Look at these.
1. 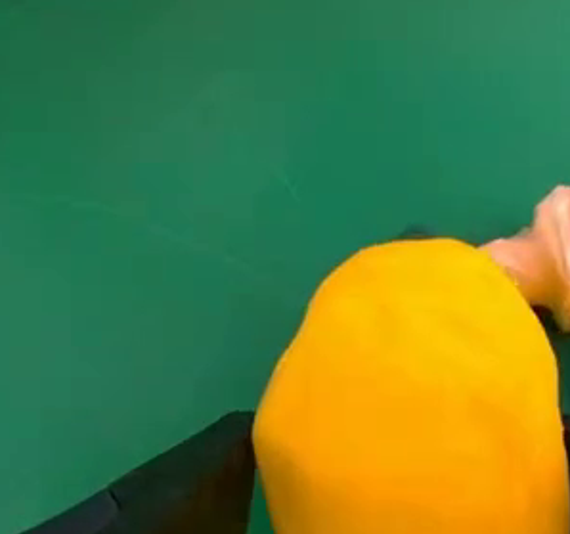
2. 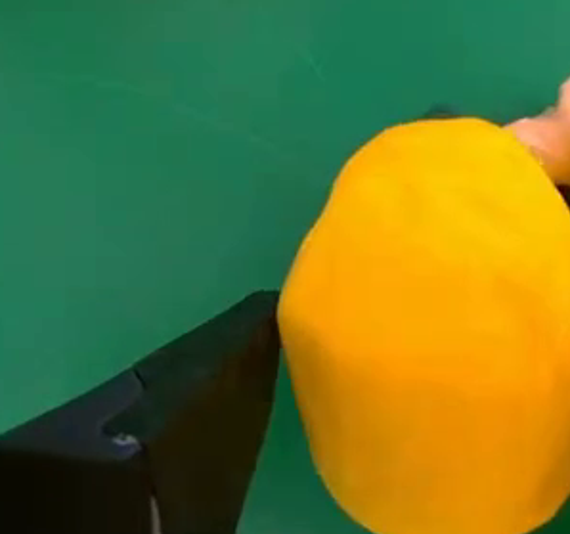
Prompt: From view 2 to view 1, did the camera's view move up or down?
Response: up

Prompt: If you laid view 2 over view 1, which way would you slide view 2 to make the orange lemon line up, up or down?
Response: down

